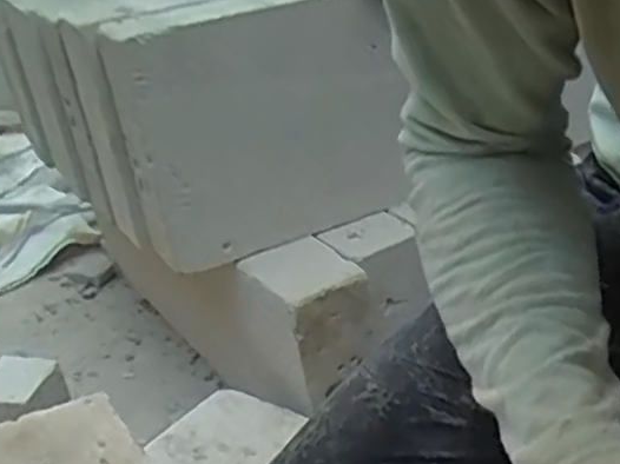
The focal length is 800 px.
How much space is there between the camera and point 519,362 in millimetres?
301

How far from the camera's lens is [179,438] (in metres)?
0.659

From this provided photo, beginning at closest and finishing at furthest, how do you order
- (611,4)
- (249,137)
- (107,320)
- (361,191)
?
(611,4) < (249,137) < (361,191) < (107,320)

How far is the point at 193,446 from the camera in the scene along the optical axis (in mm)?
652

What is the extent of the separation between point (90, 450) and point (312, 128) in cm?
35.3

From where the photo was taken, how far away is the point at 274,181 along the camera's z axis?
27.12 inches

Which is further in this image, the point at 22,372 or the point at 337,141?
the point at 22,372

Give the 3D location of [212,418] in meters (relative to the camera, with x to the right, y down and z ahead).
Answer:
(-0.083, 0.159, 0.673)

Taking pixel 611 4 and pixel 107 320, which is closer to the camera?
pixel 611 4

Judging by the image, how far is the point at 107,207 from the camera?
0.801 metres

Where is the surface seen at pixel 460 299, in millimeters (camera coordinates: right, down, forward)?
(65, 29, 342)

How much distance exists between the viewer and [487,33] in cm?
31.4

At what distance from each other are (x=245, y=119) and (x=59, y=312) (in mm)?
569

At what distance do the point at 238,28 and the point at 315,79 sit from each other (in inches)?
3.28

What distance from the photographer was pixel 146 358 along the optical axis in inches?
36.89

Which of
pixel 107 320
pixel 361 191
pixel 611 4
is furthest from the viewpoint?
pixel 107 320

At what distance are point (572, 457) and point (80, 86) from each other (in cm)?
60.0

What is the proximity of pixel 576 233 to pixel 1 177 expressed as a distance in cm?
145.8

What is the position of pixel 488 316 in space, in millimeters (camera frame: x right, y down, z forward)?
(74, 35, 326)

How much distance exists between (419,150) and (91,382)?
65.1cm

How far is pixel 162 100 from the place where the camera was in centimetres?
61.0

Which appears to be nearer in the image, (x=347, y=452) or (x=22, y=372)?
(x=347, y=452)

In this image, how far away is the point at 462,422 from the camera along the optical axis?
42.2 centimetres
